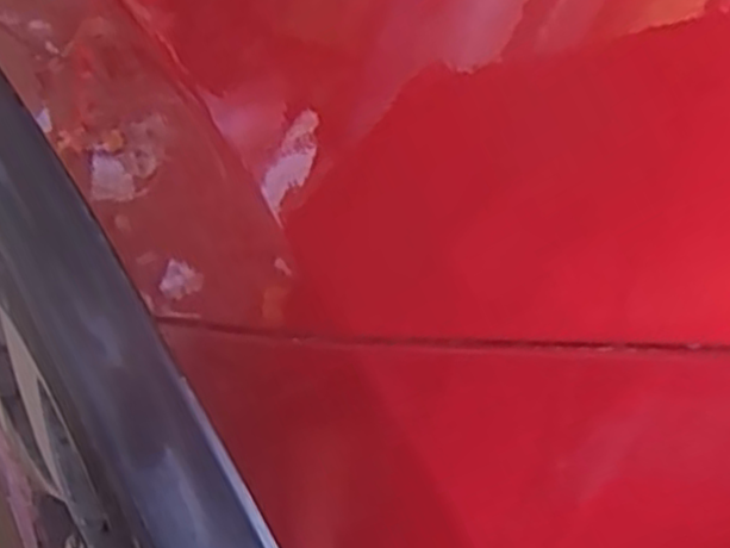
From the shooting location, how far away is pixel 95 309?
0.289 m

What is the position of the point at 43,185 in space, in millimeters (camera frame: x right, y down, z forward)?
(-117, -33, 307)

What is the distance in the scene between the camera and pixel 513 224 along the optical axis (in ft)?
1.308

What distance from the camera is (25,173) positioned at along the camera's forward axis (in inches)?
12.35

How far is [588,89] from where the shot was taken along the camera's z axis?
1.126 ft

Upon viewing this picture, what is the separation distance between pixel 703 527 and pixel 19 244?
1.138 ft

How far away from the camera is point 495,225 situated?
40.0 centimetres

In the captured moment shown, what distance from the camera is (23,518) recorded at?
88.8 cm

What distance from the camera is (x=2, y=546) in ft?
3.417

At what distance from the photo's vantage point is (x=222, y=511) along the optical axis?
274 millimetres

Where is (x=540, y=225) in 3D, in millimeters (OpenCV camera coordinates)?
(73, -20, 395)

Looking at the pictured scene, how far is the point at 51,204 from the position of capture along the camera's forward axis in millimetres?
304

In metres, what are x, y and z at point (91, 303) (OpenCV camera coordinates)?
(-0.094, 0.010, 0.290)
